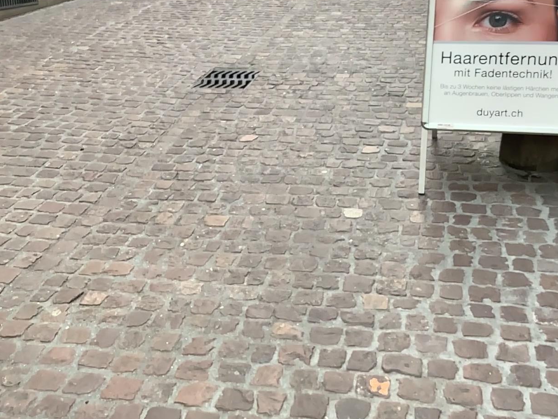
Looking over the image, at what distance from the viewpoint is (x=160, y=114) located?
4314 millimetres

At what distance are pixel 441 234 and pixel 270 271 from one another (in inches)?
27.2

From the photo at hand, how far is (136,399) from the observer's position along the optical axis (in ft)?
6.91

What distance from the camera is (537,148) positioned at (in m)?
3.34

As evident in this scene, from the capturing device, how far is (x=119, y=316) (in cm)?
247

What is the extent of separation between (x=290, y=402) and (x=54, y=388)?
2.29 ft

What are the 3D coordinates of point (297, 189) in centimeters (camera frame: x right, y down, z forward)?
(8, -9, 327)

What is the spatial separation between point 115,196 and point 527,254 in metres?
1.78

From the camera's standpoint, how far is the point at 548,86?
2.96 m

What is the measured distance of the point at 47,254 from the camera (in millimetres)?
2869

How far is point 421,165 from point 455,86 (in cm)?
50

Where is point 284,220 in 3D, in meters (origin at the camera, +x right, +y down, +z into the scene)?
(0.02, 0.04, 3.01)

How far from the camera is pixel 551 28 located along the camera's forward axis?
9.57 ft

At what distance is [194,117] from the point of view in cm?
424

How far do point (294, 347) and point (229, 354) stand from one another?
20cm

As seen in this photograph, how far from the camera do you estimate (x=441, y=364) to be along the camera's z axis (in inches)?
84.8

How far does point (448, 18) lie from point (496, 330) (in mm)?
1387

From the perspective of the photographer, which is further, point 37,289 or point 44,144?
point 44,144

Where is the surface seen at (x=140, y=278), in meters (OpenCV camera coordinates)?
(-0.50, 0.25, 2.68)
